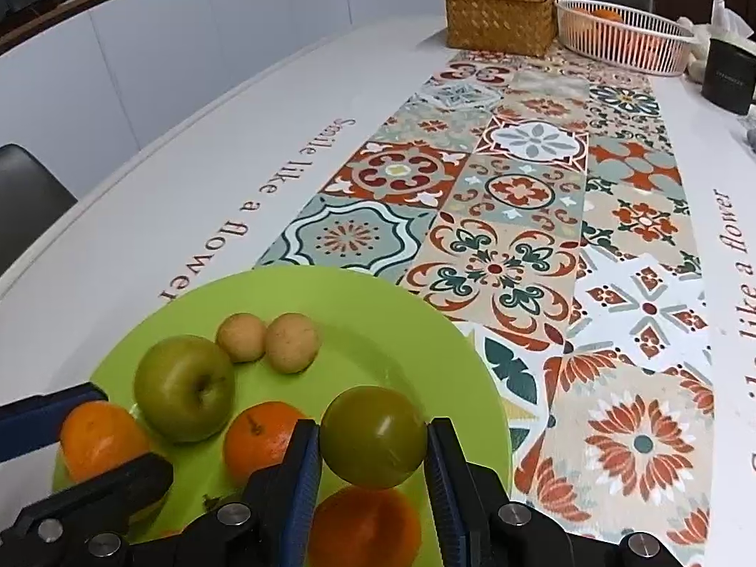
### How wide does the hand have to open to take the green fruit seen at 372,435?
2.8 centimetres

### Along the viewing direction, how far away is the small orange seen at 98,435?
11.3 centimetres

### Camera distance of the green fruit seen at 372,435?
10.7 centimetres

